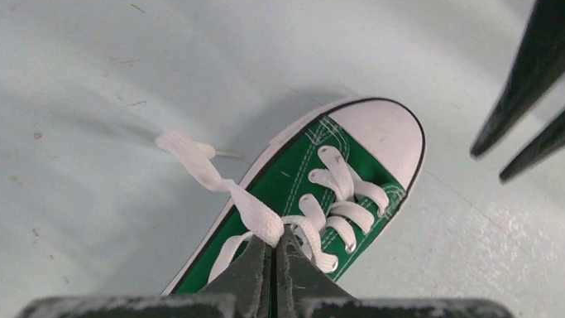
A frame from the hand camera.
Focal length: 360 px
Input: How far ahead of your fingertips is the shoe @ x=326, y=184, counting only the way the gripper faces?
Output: 4.9 cm.
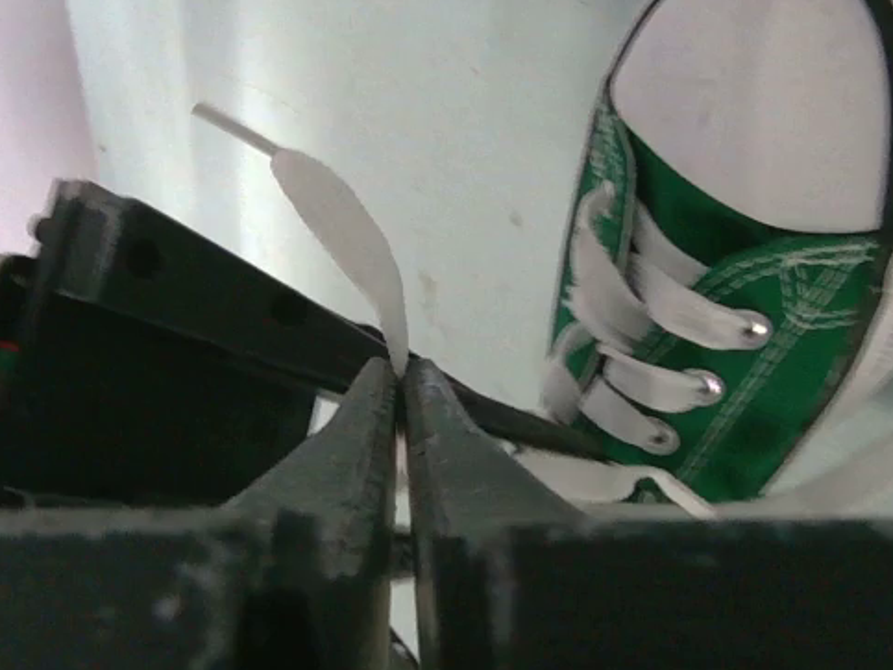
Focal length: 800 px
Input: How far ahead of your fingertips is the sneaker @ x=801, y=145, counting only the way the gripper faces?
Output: 3.1 cm.
